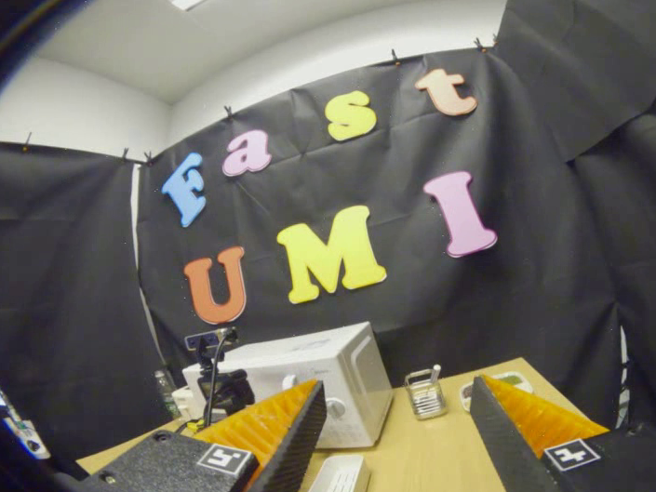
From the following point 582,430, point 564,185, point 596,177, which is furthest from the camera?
point 564,185

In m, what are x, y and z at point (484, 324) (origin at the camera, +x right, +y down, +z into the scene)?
(0.475, 0.273, 0.797)

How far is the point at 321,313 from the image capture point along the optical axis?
3.287 ft

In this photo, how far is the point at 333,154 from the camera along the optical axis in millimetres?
1081

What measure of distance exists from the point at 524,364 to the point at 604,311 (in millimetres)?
362

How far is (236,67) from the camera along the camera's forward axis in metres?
1.668

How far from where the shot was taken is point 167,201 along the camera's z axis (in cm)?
120.4

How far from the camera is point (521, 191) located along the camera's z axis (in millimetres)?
792

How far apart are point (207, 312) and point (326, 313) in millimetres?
477

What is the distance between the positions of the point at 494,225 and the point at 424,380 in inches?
22.44

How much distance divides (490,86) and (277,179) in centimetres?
91.5

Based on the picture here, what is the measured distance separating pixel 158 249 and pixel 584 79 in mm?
1659

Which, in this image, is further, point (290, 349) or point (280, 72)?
point (280, 72)

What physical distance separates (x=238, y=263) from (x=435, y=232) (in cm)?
71.9

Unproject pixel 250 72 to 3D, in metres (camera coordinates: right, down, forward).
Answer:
(-0.550, -1.246, 1.562)

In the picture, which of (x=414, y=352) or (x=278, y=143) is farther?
(x=278, y=143)

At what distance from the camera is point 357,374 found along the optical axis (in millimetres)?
523

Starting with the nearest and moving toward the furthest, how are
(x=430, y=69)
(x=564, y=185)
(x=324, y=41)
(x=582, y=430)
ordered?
(x=582, y=430) < (x=564, y=185) < (x=430, y=69) < (x=324, y=41)

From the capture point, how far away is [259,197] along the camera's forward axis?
3.734ft

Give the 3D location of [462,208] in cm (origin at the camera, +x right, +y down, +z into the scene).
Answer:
(41.9, -14.0, 86.4)

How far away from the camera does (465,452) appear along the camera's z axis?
13.63 inches

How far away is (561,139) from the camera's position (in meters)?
0.687

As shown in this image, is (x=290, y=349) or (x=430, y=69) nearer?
(x=290, y=349)
